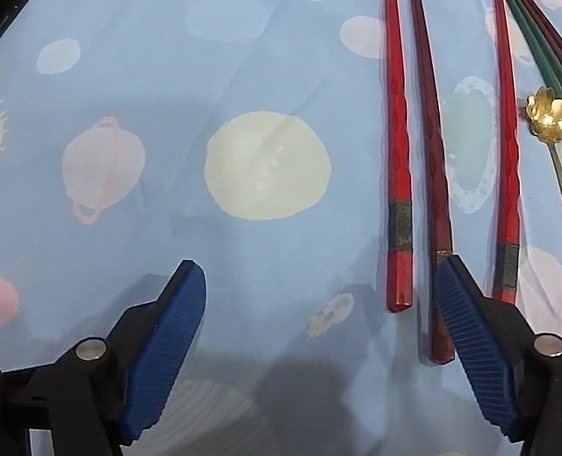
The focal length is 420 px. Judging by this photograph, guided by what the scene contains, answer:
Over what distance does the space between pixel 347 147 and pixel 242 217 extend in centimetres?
5.0

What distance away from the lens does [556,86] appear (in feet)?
0.595

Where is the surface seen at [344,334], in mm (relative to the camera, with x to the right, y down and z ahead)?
(20, 35, 135)

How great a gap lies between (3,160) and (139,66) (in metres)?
0.074

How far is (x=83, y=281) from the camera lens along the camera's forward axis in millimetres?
135

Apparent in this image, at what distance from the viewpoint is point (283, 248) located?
0.473ft

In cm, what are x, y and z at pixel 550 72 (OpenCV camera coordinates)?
(14.8, -8.0, 18.5)

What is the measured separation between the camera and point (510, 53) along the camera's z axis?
18.6 centimetres

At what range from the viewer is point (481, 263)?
14.6 cm

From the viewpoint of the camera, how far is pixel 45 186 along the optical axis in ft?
0.481

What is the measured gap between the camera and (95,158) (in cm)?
15.2

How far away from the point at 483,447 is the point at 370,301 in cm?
6.8

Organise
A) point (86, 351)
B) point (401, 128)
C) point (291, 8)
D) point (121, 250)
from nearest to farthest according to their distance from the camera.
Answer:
point (86, 351) → point (121, 250) → point (401, 128) → point (291, 8)

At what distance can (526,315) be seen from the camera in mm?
139

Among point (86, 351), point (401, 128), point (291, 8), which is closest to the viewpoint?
point (86, 351)

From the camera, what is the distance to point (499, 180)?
0.525 ft

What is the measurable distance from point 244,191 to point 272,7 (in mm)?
102

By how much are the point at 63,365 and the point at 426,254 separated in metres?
0.121

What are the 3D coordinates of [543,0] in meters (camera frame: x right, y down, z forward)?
(0.176, -0.146, 0.212)

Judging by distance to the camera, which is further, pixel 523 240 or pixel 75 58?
pixel 75 58

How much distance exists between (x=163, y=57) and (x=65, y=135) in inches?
2.20

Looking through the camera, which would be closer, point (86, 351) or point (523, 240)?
point (86, 351)

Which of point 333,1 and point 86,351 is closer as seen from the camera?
point 86,351
